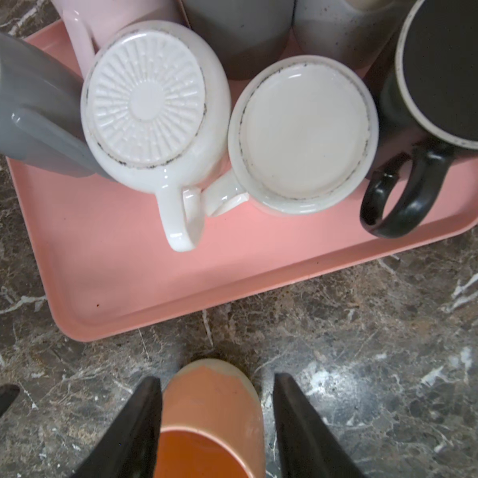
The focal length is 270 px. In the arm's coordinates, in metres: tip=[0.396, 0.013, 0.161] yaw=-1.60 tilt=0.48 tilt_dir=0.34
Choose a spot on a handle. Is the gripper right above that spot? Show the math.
Handle: at (179, 201)
Going straight down, the gripper lands at: (243, 296)
Offset right in the picture: about -0.033 m
Offset up in the picture: about 0.068 m
Picture right, in the arm's axes = (cos(yaw), sin(yaw)) = (cos(-1.60), sin(-1.60)) = (-0.029, -1.000)
Picture up, in the arm's axes = (-sin(yaw), cos(yaw)) = (1.000, -0.029)
Move = offset right * picture right + offset up * picture up = -0.033 * (-0.029, -1.000) + 0.068 * (1.000, -0.029) = (0.069, 0.031) m
Target = tip + move = (0.396, 0.013) + (0.069, 0.031) = (0.465, 0.044) m
Length of the move = sqrt(0.069^2 + 0.031^2) = 0.076 m
Lined up (within 0.02 m)? 0.076 >= 0.02, so no
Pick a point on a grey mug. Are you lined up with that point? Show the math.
Grey mug: at (1, 90)
Going straight down, the gripper lands at: (243, 296)
Offset right in the picture: about -0.130 m
Offset up in the picture: about 0.126 m
Picture right, in the arm's axes = (cos(yaw), sin(yaw)) = (cos(-1.60), sin(-1.60)) = (-0.029, -1.000)
Picture up, in the arm's axes = (-sin(yaw), cos(yaw)) = (1.000, -0.029)
Move = offset right * picture right + offset up * picture up = -0.130 * (-0.029, -1.000) + 0.126 * (1.000, -0.029) = (0.130, 0.126) m
Target = tip + move = (0.396, 0.013) + (0.130, 0.126) = (0.526, 0.139) m
Length of the move = sqrt(0.130^2 + 0.126^2) = 0.181 m
Lined up (within 0.02 m)? 0.181 >= 0.02, so no
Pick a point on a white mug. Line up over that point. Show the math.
White mug: at (155, 103)
Going straight down, the gripper lands at: (243, 296)
Offset right in the picture: about -0.044 m
Offset up in the picture: about 0.120 m
Picture right, in the arm's axes = (cos(yaw), sin(yaw)) = (cos(-1.60), sin(-1.60)) = (-0.029, -1.000)
Picture up, in the arm's axes = (-sin(yaw), cos(yaw)) = (1.000, -0.029)
Move = offset right * picture right + offset up * picture up = -0.044 * (-0.029, -1.000) + 0.120 * (1.000, -0.029) = (0.121, 0.041) m
Target = tip + move = (0.396, 0.013) + (0.121, 0.041) = (0.517, 0.054) m
Length of the move = sqrt(0.121^2 + 0.041^2) = 0.128 m
Lined up before the move (within 0.02 m)? 0.128 >= 0.02, so no
